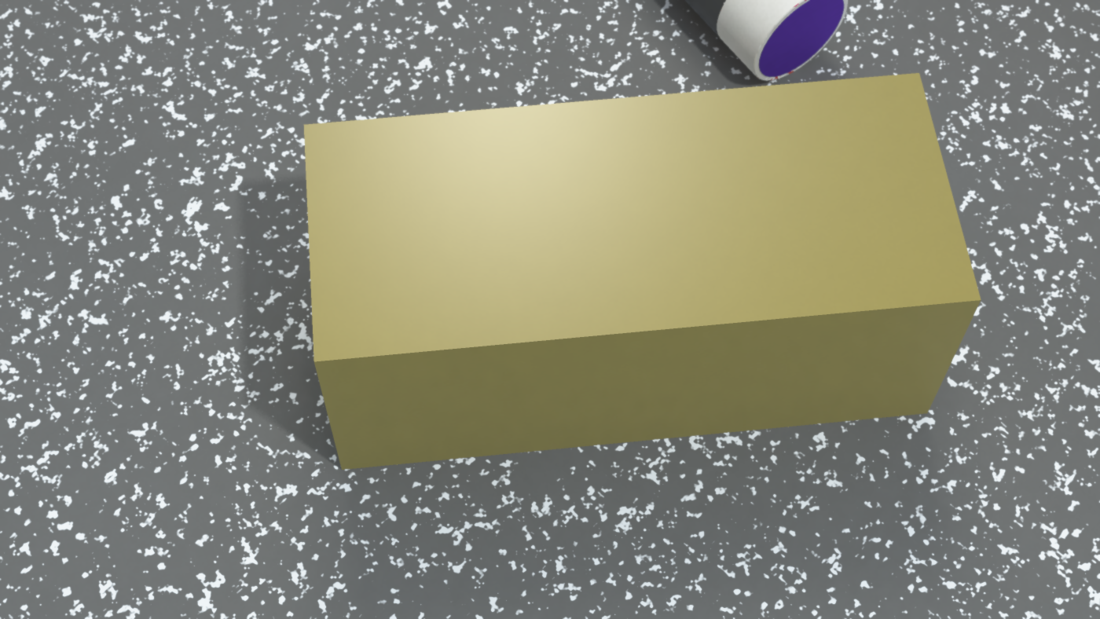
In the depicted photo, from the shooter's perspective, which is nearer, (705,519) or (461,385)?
(461,385)

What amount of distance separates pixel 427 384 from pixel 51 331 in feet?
0.298

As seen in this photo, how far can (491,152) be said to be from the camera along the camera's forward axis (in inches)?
11.94

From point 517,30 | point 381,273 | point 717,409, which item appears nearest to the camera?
point 381,273

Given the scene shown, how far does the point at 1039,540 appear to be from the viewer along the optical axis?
1.035ft

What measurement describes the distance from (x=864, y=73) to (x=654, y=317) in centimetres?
11.3

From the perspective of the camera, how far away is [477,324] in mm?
286

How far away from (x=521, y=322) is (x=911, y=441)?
8.9cm

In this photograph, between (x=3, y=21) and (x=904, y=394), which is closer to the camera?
(x=904, y=394)

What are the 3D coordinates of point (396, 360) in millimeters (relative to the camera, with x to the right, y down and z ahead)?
(-27, 9, 285)

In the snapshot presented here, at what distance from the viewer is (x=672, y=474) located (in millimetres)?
322

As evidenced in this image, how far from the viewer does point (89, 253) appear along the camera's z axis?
345 mm

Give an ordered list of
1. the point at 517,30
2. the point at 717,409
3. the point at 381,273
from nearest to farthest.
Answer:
the point at 381,273, the point at 717,409, the point at 517,30

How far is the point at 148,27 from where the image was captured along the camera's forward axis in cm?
37.5

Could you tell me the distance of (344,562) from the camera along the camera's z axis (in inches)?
12.30

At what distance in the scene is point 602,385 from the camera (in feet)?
0.990

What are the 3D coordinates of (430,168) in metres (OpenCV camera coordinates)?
(-0.022, -0.026, 0.301)

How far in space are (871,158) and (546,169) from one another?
0.196 ft

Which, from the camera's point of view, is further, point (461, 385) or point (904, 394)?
point (904, 394)

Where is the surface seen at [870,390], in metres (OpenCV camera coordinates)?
(0.061, 0.016, 0.316)

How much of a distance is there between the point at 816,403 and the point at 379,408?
0.085 meters

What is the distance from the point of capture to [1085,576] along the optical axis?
0.312 meters
